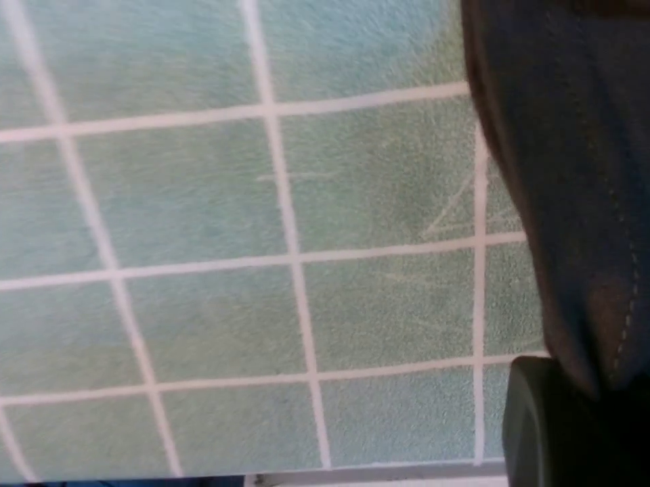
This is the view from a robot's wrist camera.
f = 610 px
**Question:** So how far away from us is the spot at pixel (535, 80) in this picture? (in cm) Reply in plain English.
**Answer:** The camera is 13.5 centimeters from the spot at pixel (535, 80).

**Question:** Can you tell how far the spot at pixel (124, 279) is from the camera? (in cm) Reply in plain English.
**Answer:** Maybe 16.4 centimeters.

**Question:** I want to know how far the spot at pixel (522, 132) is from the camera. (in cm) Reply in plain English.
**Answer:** Approximately 13.8 centimeters.

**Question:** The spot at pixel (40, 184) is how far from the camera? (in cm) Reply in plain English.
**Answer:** I'd say 15.0 centimeters.

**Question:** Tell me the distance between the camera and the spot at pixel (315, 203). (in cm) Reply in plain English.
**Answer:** Approximately 15.3 centimeters.

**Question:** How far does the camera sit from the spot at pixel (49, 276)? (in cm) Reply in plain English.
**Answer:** About 16.4 centimeters.

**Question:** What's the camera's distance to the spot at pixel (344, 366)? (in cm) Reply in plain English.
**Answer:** Roughly 17.9 centimeters.

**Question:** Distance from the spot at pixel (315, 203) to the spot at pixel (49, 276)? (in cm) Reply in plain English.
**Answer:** The distance is about 7.4 centimeters.

